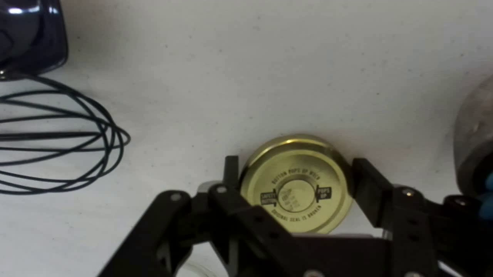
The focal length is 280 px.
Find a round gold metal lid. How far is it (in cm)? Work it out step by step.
Position in the image: (295, 178)
Endpoints: (257, 150), (346, 213)
Size in pixels = sqrt((346 - 257)^2 + (213 - 150)^2) = 109 px
True size ≈ 6.3 cm
Depth = focal length * true size / size in pixels = 280 * 6.3 / 109 = 16.2 cm
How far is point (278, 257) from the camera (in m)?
0.076
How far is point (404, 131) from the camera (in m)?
0.162
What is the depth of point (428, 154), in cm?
16.6
